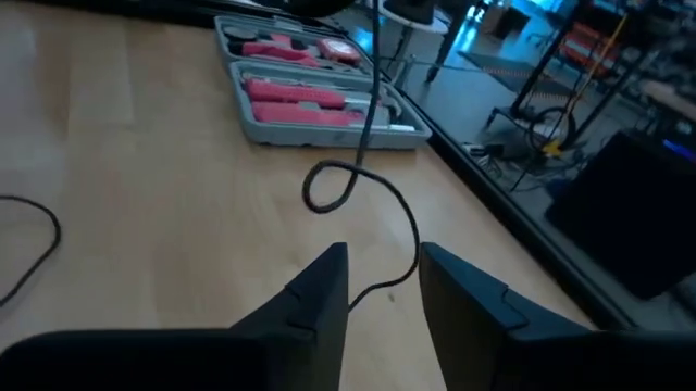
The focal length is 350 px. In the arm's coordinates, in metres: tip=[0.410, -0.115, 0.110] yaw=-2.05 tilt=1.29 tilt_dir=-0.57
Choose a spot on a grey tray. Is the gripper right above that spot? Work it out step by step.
Grey tray: pixel (266, 134)
Spot straight below the gripper: below the picture
Error right in the picture ≈ -0.062 m
Error up in the picture ≈ 0.201 m
Picture right, in the arm's axes = (cos(yaw), sin(yaw)) = (cos(-2.05), sin(-2.05)) = (-0.461, -0.887)
Picture up, in the arm's axes = (-sin(yaw), cos(yaw)) = (0.887, -0.461)
Move = error right × picture right + error up × picture up = -0.062 × (-0.461, -0.887) + 0.201 × (0.887, -0.461) = (0.207, -0.038) m
New position = tip + move = (0.410, -0.115) + (0.207, -0.038) = (0.617, -0.153) m
Distance to move = √(0.207² + (-0.038)²) = 0.210 m
Lined up (within 0.02 m)? 0.210 ≥ 0.02, so no
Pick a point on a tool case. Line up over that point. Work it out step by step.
Tool case: pixel (302, 103)
Spot straight below the gripper: below the picture
Error right in the picture ≈ -0.039 m
Error up in the picture ≈ 0.268 m
Picture right, in the arm's axes = (cos(yaw), sin(yaw)) = (cos(-2.05), sin(-2.05)) = (-0.461, -0.887)
Picture up, in the arm's axes = (-sin(yaw), cos(yaw)) = (0.887, -0.461)
Move = error right × picture right + error up × picture up = -0.039 × (-0.461, -0.887) + 0.268 × (0.887, -0.461) = (0.256, -0.089) m
New position = tip + move = (0.410, -0.115) + (0.256, -0.089) = (0.666, -0.204) m
Distance to move = √(0.256² + (-0.089)²) = 0.271 m
Already lined up (within 0.02 m)? 0.271 ≥ 0.02, so no
